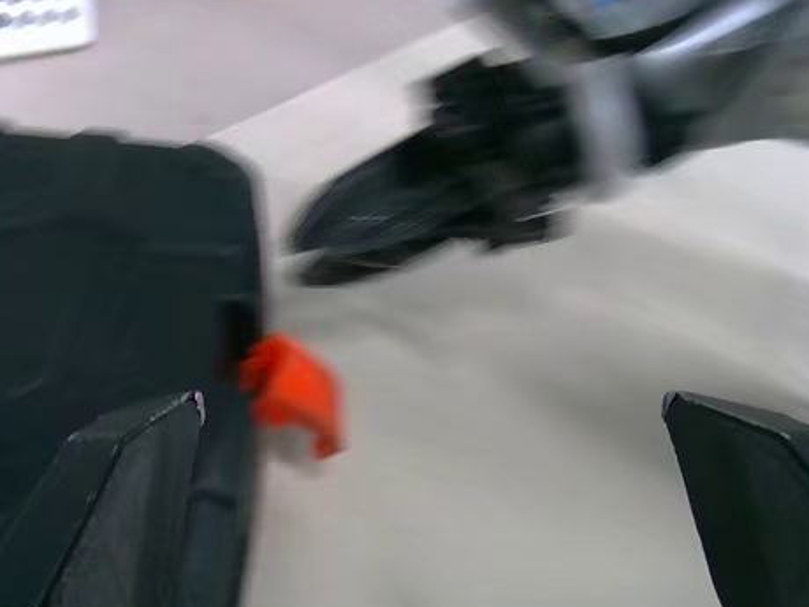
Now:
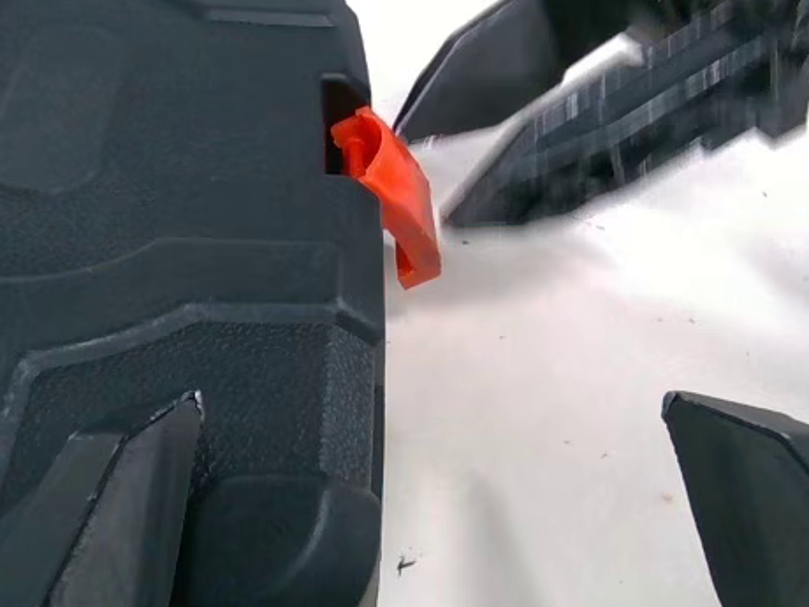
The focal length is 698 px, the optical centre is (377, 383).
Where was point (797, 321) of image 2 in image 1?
[618, 476]
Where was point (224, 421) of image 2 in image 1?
hidden
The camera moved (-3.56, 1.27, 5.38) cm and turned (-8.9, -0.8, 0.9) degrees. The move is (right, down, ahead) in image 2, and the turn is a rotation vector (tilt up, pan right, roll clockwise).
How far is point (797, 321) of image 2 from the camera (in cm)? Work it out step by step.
Match in image 1: (618, 476)
Lens distortion: small
With the camera's turn undone = (618, 476) rotated by (8.9, 0.8, -0.9) degrees = (628, 363)
Shift in x = 628 − 797 = -169 px
Pixels from centre = 628 − 377 = 251 px
Depth = (focal length × move right − pixels from centre × move ahead) ÷ shift = (698 × (-3.56) − 251 × 5.38) ÷ (-169) = (-2484.88 − 1350.38) ÷ (-169) = -3835.26 ÷ (-169) = 22.7 cm
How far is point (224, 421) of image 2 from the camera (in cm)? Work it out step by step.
Match in image 1: hidden, so can't triangulate
Estimated depth ≈ 10.3 cm
